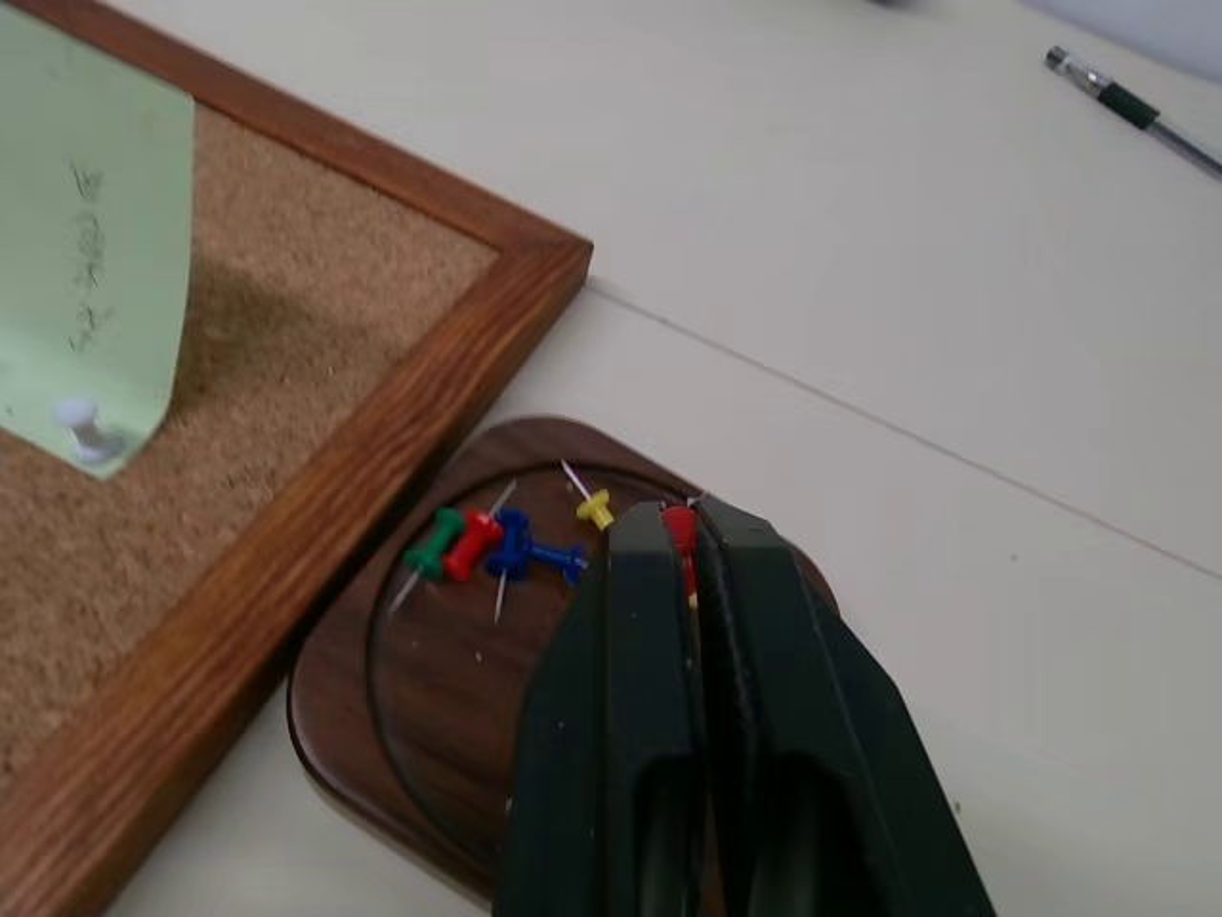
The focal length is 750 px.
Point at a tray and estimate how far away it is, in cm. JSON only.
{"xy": [384, 717], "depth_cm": 12.5}
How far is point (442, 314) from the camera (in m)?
0.179
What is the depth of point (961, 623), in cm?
17.9
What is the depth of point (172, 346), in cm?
14.9
